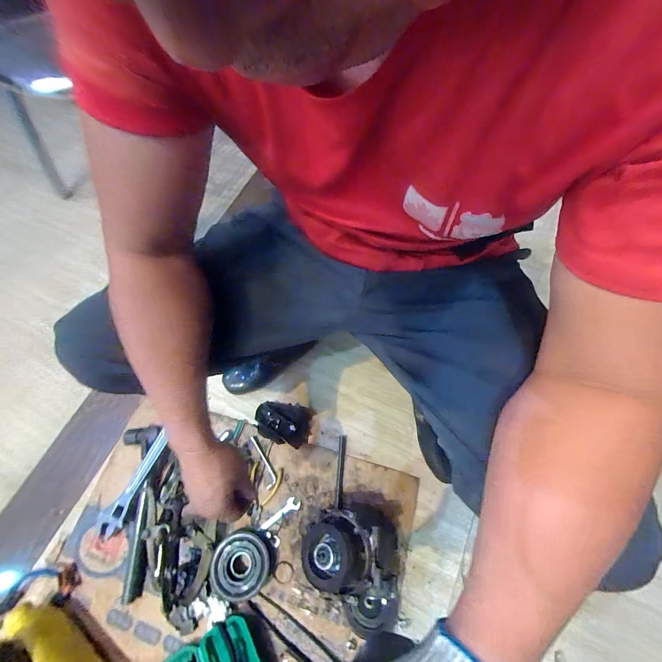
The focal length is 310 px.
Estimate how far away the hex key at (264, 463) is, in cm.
70.0
